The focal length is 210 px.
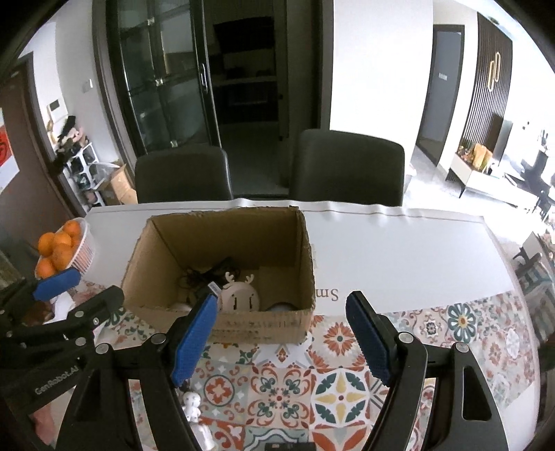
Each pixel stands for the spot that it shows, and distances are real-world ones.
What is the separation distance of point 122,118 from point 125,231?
1.324 meters

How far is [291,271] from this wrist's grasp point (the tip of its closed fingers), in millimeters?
251

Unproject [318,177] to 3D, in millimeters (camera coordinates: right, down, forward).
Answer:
(121, -198, 661)

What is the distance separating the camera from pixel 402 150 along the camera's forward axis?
22.37 inches

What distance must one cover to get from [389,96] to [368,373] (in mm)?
1318

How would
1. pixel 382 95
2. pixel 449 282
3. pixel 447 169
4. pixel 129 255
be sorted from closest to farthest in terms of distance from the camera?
pixel 449 282 → pixel 129 255 → pixel 382 95 → pixel 447 169

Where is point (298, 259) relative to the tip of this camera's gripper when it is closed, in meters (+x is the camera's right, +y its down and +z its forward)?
(0.027, -0.004, 0.208)

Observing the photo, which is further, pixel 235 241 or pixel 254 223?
pixel 235 241

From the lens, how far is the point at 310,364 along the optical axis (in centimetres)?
28.2

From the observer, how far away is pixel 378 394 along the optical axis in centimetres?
23.7

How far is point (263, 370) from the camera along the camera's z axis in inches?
10.97

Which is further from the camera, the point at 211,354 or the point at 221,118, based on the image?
the point at 221,118

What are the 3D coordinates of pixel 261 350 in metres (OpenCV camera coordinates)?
(-0.030, 0.173, 0.299)

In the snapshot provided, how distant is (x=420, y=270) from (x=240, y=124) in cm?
308.6

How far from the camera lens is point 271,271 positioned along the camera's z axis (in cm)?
38.1

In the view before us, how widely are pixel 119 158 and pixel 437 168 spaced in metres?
3.538

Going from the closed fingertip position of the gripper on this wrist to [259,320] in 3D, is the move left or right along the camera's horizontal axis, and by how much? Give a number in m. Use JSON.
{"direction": "left", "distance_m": 0.022}

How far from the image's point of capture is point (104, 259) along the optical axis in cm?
42.5

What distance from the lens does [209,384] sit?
25.9 cm

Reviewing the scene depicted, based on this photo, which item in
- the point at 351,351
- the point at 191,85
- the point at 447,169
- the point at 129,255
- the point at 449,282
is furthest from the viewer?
the point at 447,169

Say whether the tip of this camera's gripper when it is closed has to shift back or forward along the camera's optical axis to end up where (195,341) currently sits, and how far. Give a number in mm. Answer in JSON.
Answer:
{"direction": "back", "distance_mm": 54}

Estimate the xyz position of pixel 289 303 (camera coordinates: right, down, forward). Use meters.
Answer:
(0.013, 0.102, 0.328)

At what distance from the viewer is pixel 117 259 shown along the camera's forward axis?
42.5cm

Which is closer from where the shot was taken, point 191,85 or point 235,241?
point 235,241

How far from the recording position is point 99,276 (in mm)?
389

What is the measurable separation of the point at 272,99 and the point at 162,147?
1822mm

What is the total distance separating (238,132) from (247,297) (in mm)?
2940
